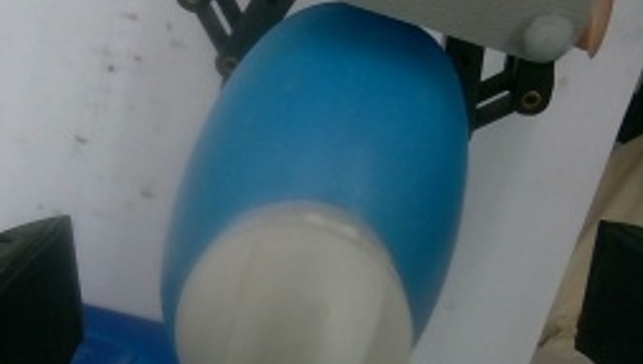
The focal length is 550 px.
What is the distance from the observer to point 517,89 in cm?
15.8

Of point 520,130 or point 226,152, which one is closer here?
point 226,152

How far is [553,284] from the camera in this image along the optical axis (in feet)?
1.150

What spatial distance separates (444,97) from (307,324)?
56 millimetres

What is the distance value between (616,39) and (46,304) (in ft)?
1.108

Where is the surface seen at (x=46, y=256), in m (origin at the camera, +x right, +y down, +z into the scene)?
(-0.043, 0.012, 0.082)

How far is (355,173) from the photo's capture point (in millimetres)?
94

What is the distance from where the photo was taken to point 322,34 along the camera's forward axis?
0.111 m

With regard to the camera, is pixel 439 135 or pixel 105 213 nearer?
pixel 439 135

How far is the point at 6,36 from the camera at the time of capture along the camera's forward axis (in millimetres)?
308

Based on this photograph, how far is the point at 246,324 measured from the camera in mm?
78

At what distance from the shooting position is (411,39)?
4.44 inches

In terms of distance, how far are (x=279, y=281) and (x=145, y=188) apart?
0.882 feet

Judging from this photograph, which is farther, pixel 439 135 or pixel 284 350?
pixel 439 135

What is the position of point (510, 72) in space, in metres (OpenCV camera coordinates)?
(0.054, -0.031, 0.164)

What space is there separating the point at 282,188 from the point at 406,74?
0.035 metres

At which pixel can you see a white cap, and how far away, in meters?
[292, 342], 0.076 meters

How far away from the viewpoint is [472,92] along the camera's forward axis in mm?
160
